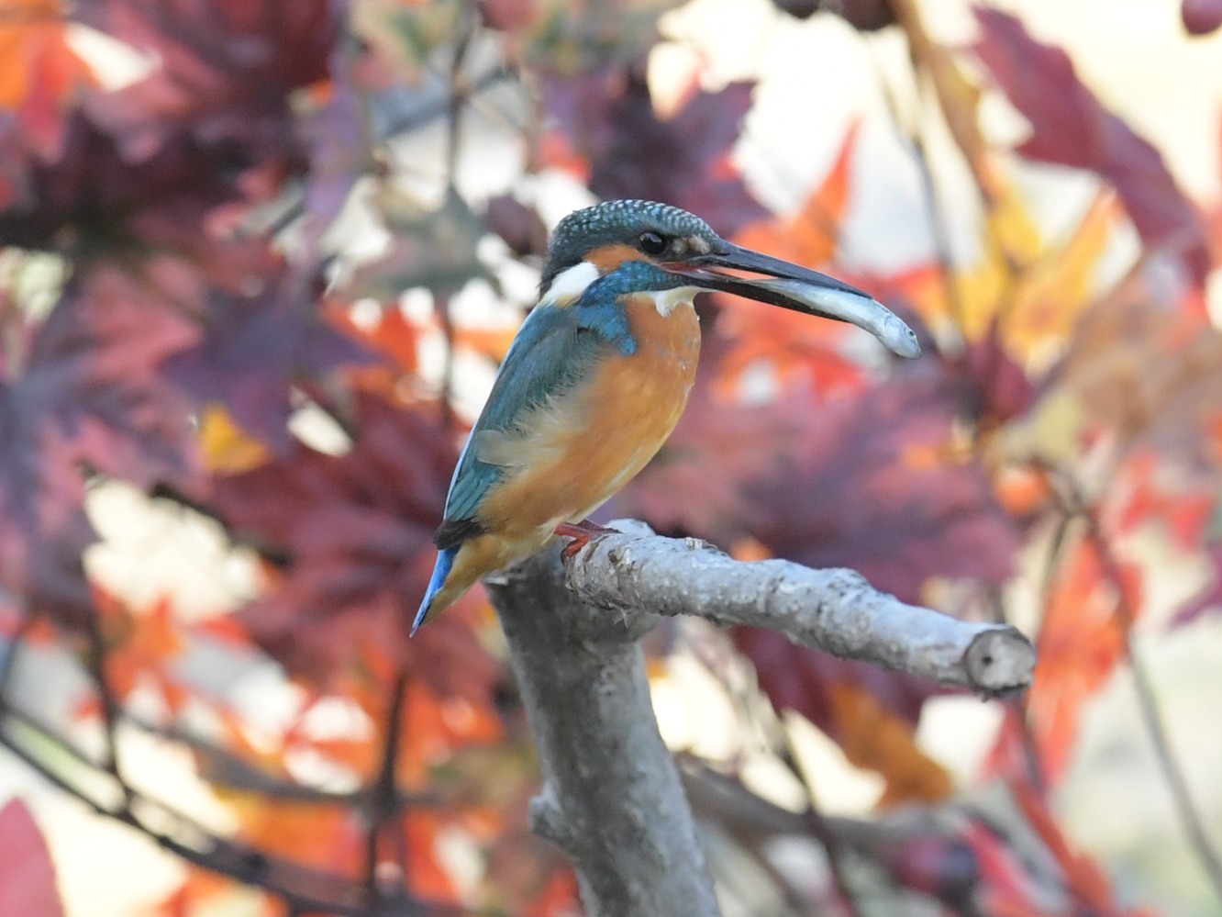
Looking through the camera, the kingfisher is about 56 centimetres away.
